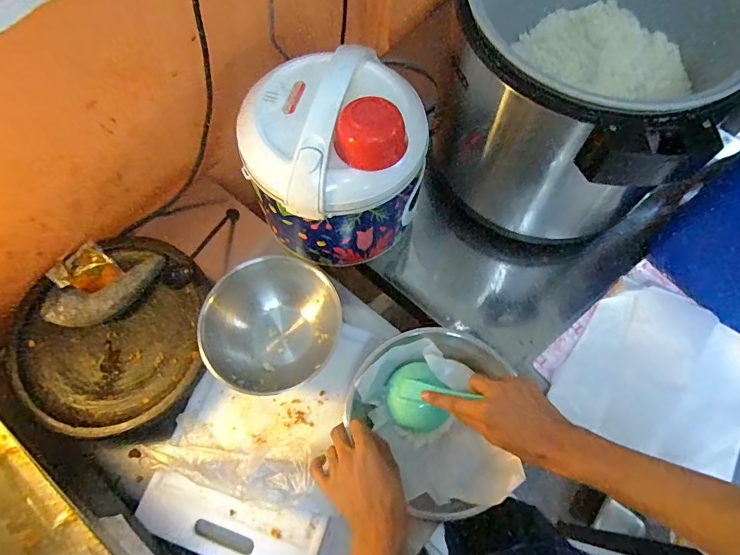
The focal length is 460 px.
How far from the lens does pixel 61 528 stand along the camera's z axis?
1.623 feet

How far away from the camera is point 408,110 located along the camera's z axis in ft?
1.96

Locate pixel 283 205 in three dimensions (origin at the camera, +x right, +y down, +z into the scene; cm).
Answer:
(-11.1, -9.2, 59.1)

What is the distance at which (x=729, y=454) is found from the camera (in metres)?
0.65

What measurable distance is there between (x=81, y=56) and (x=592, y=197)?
2.532 ft

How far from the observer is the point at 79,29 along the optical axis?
0.57 meters

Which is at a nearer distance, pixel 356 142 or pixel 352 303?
pixel 356 142

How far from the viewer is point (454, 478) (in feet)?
1.96

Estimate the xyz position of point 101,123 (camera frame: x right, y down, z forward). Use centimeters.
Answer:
(-37.4, -21.5, 64.1)

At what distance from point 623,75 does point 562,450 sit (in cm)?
58.9

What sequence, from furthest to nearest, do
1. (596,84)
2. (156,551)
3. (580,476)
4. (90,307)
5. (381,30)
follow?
(381,30)
(596,84)
(90,307)
(156,551)
(580,476)

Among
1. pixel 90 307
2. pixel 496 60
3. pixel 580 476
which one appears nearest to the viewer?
pixel 580 476

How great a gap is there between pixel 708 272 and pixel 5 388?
40.65 inches

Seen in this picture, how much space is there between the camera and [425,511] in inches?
21.76

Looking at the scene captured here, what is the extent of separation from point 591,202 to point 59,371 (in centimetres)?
87.0

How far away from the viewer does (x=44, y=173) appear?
0.65 meters

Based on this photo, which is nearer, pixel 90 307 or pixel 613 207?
pixel 90 307

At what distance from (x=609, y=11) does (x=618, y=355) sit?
539mm

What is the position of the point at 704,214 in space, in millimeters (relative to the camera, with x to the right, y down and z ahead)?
(482, -91, 659)

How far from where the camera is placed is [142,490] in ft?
2.16

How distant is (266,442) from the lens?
0.65 metres

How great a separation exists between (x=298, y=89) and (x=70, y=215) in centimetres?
39.7

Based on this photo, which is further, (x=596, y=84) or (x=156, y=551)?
(x=596, y=84)
